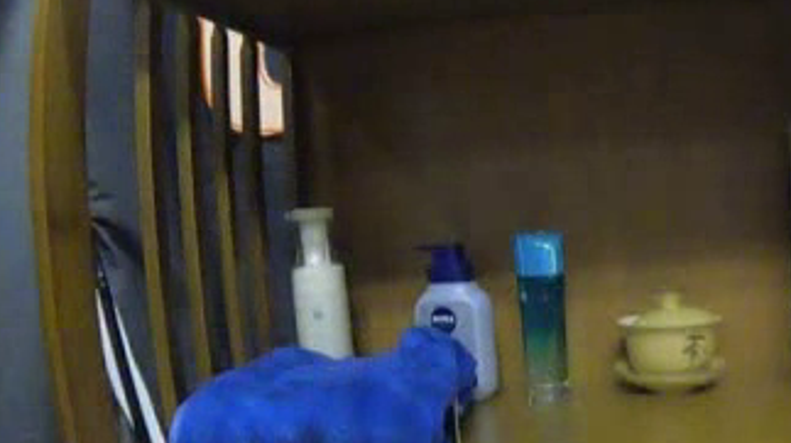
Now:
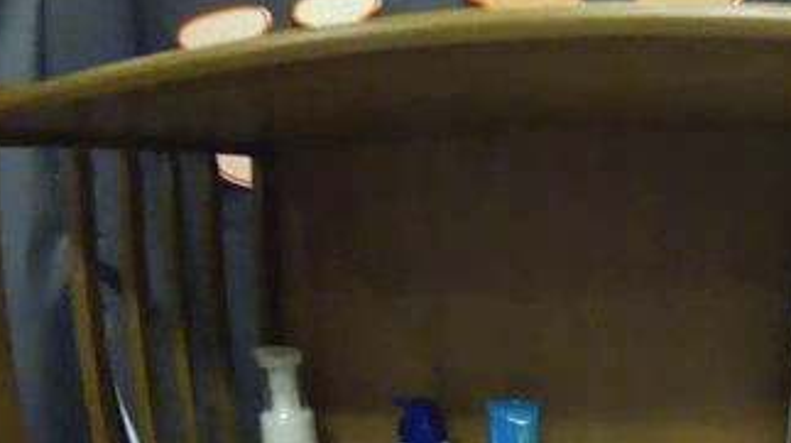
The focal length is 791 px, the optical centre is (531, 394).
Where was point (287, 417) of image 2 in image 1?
[319, 269]
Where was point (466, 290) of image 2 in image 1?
[484, 155]
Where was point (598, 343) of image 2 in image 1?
[610, 194]
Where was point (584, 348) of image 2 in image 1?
[597, 199]
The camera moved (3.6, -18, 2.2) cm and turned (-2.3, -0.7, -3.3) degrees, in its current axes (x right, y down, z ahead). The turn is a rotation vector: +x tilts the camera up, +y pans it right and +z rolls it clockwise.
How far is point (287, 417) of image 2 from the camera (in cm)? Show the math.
Same point in image 1: (319, 269)
Lens distortion: too large to triangulate
Estimated depth ≈ 62.2 cm
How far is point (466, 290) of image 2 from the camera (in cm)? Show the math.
Same point in image 1: (484, 155)
Lens distortion: too large to triangulate
Estimated depth ≈ 66.4 cm
